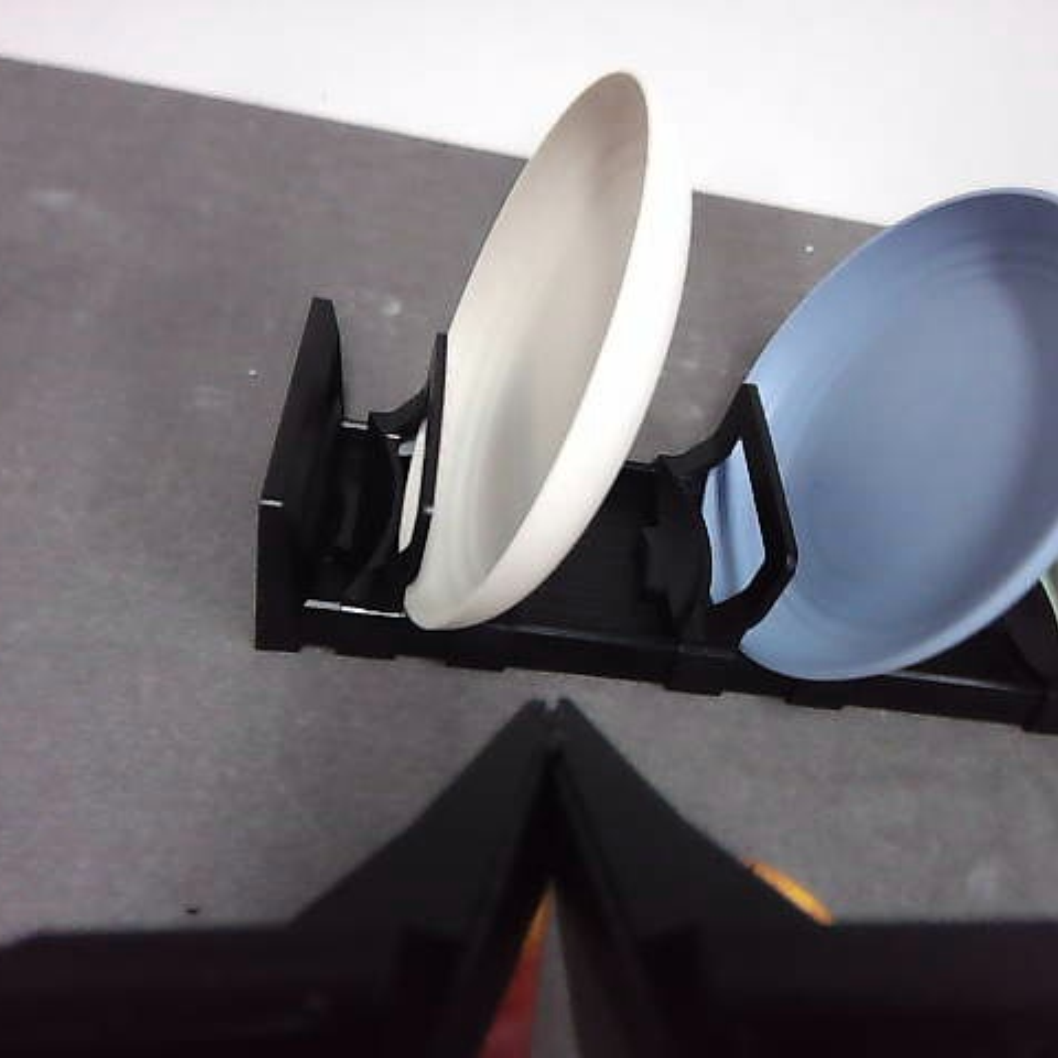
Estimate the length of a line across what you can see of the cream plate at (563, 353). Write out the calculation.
True size ~ 17.6 cm
Opposite edges: (448, 630), (656, 89)
Size in the image = sqrt((656 - 448)**2 + (630 - 89)**2) = 580 px
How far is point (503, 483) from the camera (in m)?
0.358
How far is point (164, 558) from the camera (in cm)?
40.0
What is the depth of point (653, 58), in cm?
64.7
